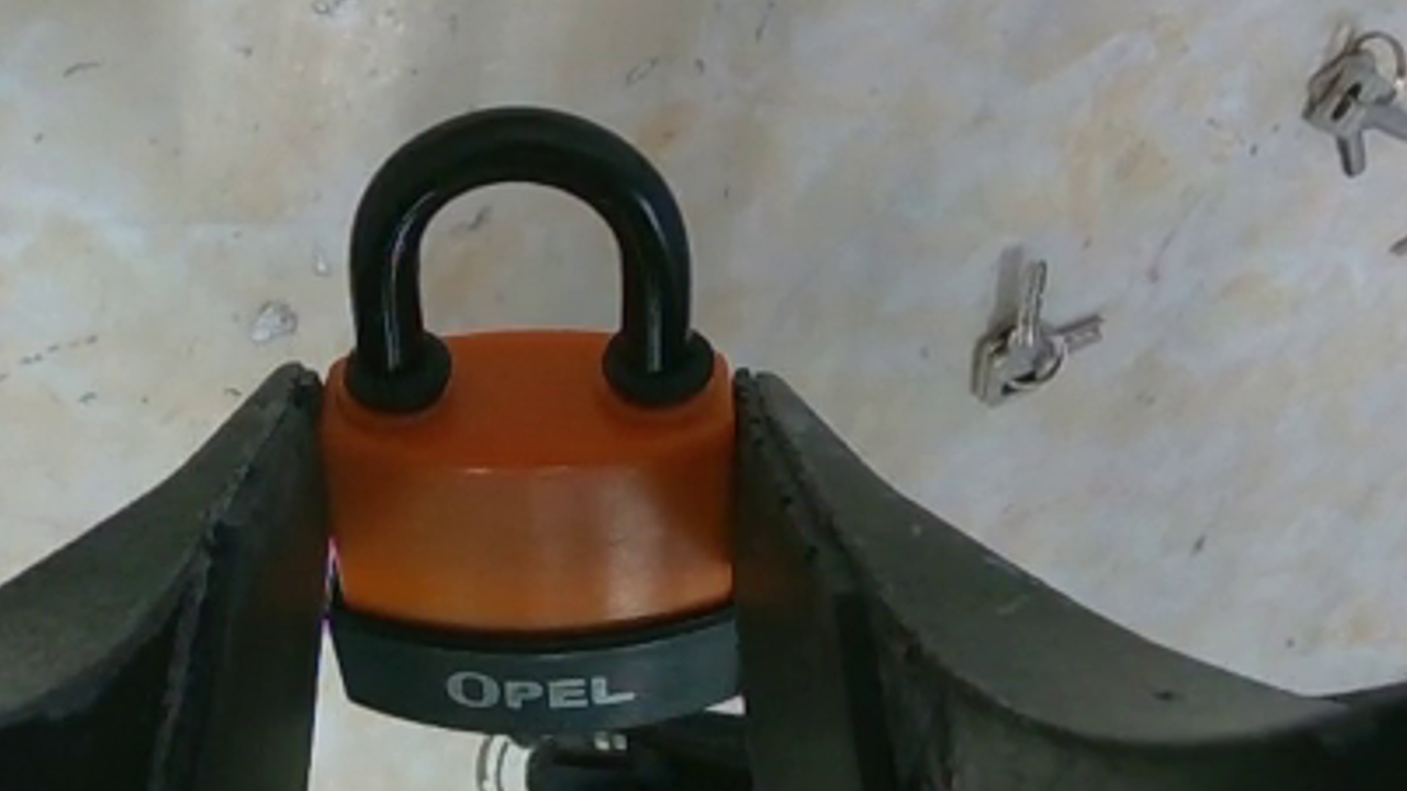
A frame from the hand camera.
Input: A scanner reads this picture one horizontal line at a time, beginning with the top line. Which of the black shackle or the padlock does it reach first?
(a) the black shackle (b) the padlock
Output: a
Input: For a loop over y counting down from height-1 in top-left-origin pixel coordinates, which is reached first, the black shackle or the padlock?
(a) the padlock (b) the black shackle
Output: a
